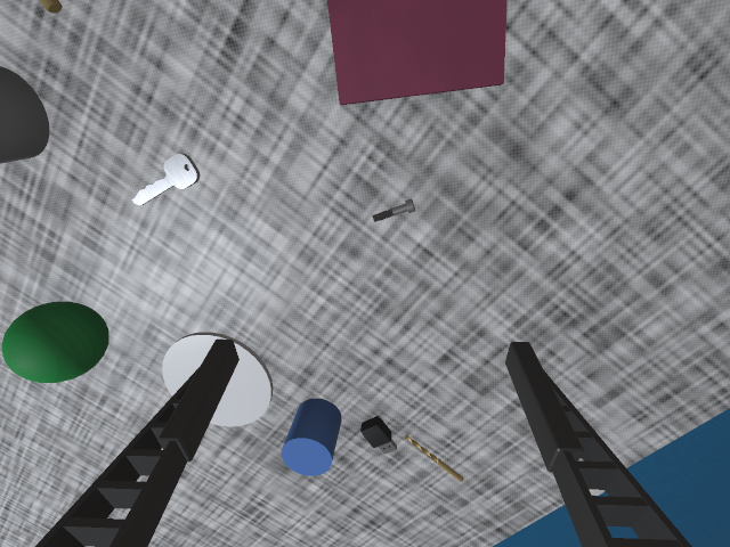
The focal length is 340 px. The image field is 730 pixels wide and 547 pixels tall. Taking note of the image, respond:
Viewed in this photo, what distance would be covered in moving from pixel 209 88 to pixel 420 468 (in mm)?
317

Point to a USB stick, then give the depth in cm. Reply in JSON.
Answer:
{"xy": [378, 434], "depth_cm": 26.8}

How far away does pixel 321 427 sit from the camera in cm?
24.9

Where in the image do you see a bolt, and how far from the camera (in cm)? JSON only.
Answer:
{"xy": [395, 211], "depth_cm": 20.5}

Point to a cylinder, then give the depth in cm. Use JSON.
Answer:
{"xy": [313, 438], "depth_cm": 23.9}

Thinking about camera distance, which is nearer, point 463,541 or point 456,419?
point 456,419

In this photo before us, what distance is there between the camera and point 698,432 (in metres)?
0.985

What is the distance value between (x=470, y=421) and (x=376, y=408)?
0.072 metres

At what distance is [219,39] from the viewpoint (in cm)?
18.7

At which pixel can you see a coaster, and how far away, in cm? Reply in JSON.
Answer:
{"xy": [242, 389], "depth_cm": 27.5}

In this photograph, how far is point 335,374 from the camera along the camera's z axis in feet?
0.864

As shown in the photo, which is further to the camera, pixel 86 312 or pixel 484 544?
pixel 484 544

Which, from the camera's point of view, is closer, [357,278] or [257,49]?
[257,49]

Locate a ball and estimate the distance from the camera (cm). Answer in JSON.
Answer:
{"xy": [55, 342], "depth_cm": 22.3}

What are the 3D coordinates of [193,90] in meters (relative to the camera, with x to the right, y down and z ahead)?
(-0.099, -0.105, 0.199)

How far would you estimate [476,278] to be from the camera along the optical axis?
0.221 metres

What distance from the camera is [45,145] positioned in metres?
0.220

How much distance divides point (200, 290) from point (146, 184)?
0.255 ft

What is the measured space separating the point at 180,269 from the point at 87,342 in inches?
3.09

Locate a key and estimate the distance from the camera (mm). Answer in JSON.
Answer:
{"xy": [171, 179], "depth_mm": 216}

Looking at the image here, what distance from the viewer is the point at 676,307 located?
213mm

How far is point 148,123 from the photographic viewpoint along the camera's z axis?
0.209 m

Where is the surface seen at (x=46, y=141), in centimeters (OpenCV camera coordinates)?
(-20.3, -8.4, 21.9)
